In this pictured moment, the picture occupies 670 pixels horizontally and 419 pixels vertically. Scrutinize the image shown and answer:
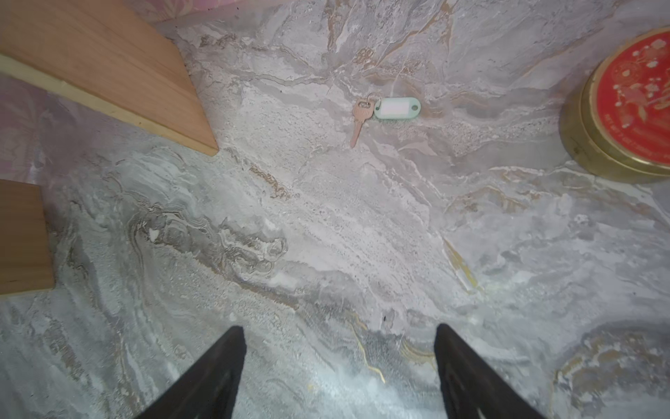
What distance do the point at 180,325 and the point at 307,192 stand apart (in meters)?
0.242

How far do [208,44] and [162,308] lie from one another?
0.368m

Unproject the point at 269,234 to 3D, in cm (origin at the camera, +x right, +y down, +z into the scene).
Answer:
(-8.2, 3.4, 28.7)

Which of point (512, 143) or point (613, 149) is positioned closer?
point (613, 149)

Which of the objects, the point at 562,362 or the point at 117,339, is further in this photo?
the point at 117,339

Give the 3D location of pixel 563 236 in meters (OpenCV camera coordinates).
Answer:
(0.192, 0.026, 0.199)

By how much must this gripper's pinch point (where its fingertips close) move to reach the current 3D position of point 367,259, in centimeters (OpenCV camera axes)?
(3.3, 0.4, 15.3)

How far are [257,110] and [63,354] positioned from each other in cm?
48.1

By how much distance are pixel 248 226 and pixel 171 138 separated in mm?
127

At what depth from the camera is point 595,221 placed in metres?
0.194

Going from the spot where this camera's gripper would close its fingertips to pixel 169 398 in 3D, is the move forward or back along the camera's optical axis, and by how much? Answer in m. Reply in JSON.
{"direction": "back", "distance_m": 0.034}

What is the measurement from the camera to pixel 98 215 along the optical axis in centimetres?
39.2

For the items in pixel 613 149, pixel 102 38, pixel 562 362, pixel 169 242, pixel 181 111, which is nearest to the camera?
pixel 613 149

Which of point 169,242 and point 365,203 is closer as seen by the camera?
point 365,203

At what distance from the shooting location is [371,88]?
0.269m

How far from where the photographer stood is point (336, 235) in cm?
26.1

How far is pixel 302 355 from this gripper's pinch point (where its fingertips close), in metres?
0.196

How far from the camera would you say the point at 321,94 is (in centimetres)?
28.8

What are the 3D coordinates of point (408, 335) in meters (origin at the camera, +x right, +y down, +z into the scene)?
(0.069, 0.119, 0.227)

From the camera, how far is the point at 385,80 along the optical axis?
265mm

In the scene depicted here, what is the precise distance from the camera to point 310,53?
0.986ft

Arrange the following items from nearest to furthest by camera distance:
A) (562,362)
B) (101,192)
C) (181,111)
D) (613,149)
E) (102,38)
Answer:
(613,149), (562,362), (102,38), (181,111), (101,192)

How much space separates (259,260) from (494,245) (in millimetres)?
250

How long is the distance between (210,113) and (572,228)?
1.417 feet

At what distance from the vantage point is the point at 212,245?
1.022 ft

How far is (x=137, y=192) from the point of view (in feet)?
1.210

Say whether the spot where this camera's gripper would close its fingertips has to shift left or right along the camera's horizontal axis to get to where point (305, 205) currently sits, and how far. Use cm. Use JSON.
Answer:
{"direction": "left", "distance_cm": 3.6}
